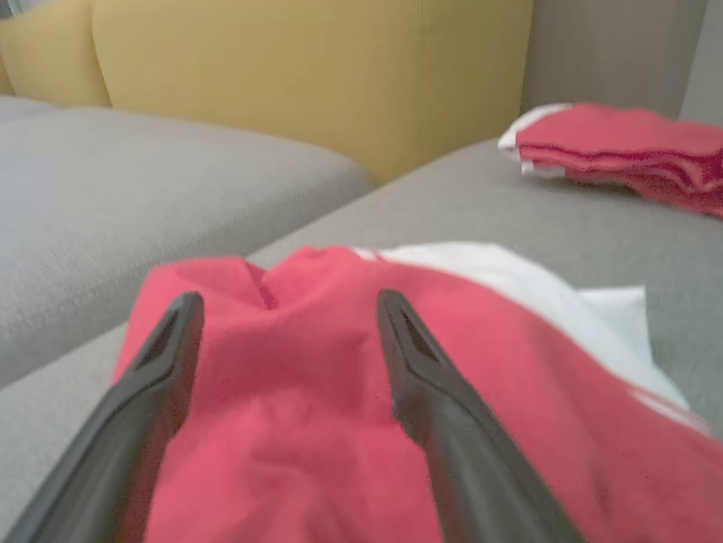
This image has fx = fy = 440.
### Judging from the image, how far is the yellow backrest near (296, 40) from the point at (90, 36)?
36.1 inches

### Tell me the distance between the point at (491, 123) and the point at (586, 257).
19.9 inches

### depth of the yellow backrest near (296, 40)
26.3 inches

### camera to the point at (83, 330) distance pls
14.2 inches

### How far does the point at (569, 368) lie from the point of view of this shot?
5.5 inches

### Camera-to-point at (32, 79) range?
63.6 inches

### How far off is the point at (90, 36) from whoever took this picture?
46.1 inches

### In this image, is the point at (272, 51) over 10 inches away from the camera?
Yes

